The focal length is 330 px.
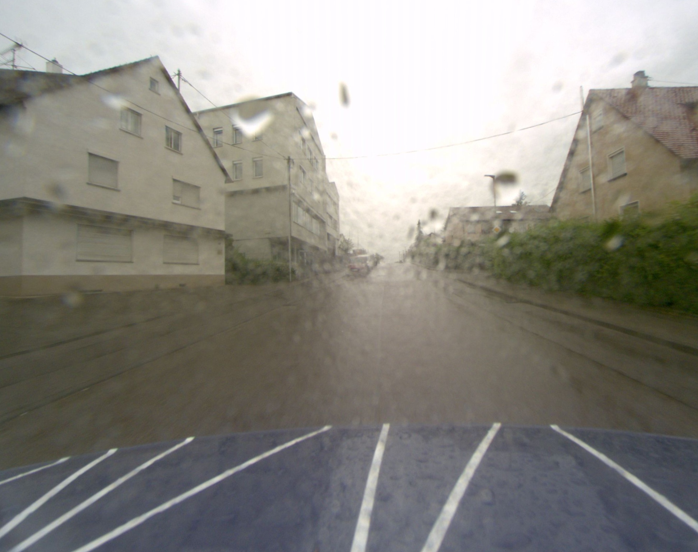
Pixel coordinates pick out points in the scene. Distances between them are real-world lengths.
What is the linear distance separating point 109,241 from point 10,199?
10.5 feet

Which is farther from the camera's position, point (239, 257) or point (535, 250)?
point (239, 257)

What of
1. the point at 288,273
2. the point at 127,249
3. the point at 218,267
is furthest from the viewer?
the point at 288,273

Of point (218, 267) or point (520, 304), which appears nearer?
point (520, 304)

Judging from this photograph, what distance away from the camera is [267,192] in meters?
27.4

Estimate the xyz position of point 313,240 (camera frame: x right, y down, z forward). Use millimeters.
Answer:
(-3537, -3801, 35121)

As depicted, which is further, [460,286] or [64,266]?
[460,286]

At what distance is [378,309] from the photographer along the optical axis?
1049 cm

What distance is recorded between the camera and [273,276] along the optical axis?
22.1 meters

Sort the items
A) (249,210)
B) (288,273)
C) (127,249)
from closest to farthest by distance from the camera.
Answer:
1. (127,249)
2. (288,273)
3. (249,210)

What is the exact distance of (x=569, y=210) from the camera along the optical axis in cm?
1752

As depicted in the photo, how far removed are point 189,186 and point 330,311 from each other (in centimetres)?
1369

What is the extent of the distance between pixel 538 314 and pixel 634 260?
8.66 ft

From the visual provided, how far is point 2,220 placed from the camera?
13.4 meters

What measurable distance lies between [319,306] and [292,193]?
16.5 m

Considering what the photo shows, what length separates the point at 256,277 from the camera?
73.5ft

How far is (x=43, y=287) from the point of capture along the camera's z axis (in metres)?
13.5

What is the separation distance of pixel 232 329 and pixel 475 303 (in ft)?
25.2

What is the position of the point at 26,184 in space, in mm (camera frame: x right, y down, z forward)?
(-11358, -3315, 13011)

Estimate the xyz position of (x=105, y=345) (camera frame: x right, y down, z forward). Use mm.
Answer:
(-4789, 1368, 7268)

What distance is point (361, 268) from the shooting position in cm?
2808

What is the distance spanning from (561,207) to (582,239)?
10.7m

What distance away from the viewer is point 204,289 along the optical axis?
18975 mm
